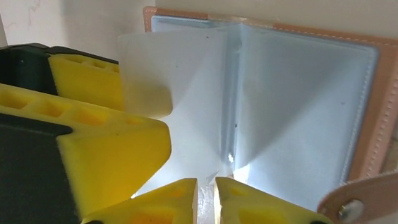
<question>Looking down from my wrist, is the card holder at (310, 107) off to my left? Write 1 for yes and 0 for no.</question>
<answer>0</answer>
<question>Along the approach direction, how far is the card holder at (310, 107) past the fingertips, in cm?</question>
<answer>~4.1 cm</answer>
